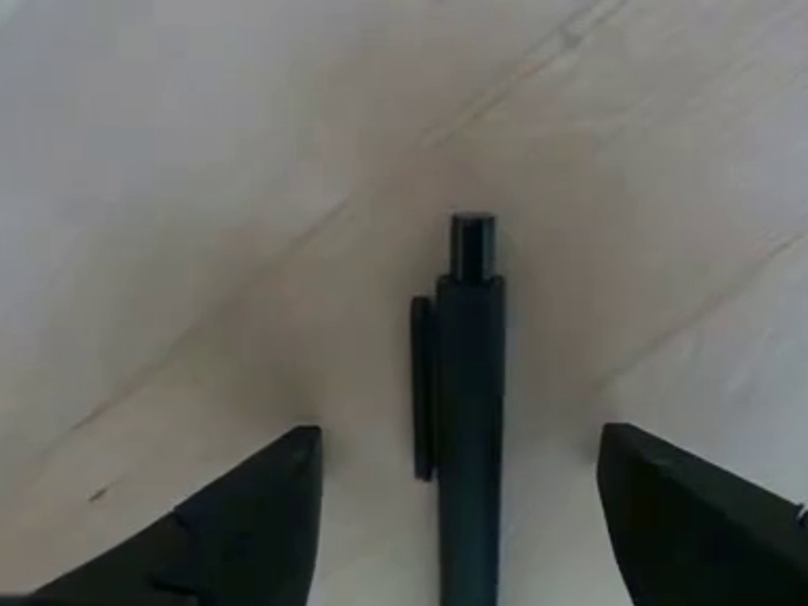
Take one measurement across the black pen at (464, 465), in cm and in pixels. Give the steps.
Real size ≈ 1.4 cm
Endpoints: (415, 465), (499, 465)
Size in the image = 499 - 415 = 84 px
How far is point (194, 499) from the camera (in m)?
0.079
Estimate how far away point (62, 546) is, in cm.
11.7
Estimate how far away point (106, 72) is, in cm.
9.3
